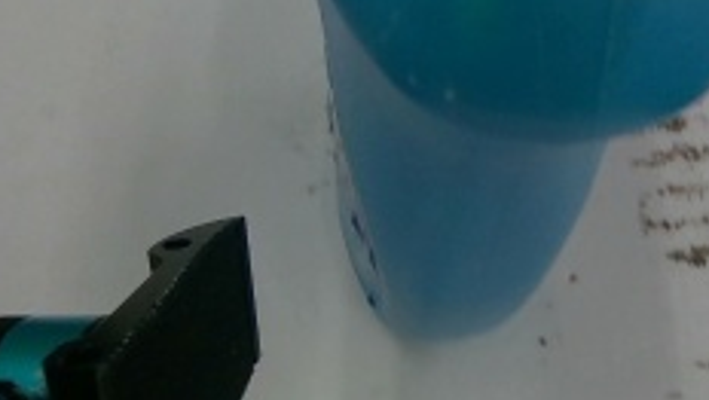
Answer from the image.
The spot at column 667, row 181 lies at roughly twenty centimetres from the camera.
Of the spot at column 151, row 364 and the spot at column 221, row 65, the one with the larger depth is the spot at column 221, row 65.
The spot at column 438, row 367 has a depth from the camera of nineteen centimetres.
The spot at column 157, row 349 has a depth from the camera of eight centimetres.
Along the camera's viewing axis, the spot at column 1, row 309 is twenty centimetres out.
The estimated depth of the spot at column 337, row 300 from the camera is twenty centimetres.
